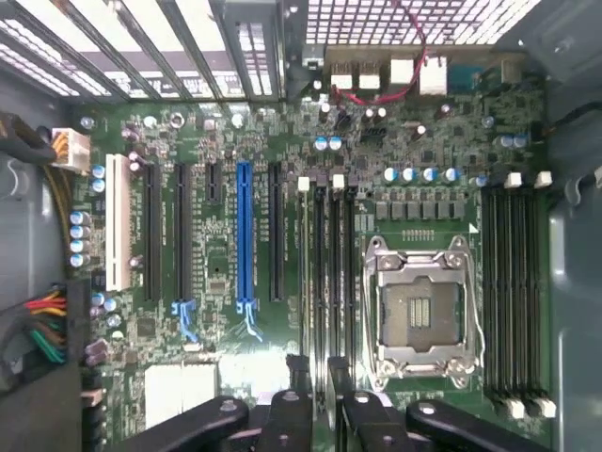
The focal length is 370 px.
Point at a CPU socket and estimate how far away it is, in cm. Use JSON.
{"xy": [423, 330], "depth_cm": 24.6}
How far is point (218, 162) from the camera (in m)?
0.25
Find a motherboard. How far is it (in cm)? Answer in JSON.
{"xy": [258, 234], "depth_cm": 24.7}
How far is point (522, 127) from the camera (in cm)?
25.3
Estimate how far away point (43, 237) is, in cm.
22.6
